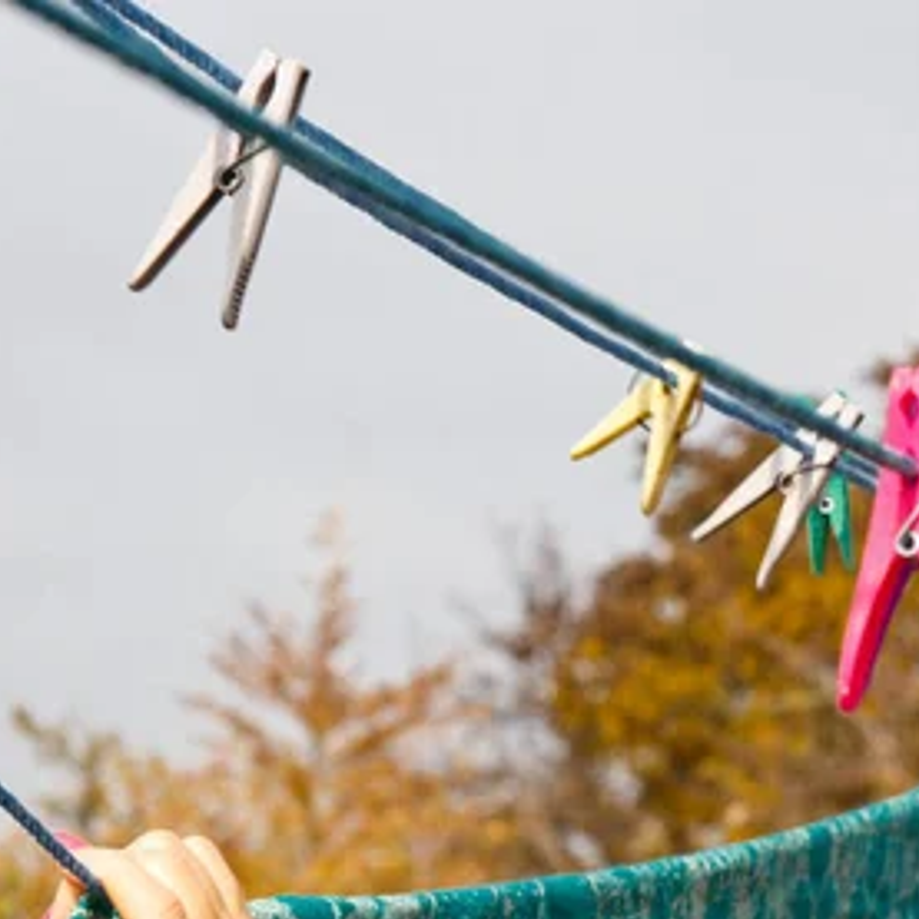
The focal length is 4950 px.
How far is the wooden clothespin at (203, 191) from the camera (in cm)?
114.0
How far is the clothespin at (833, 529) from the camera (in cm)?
132.1
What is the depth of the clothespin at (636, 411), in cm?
122.9
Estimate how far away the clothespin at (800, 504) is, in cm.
128.4
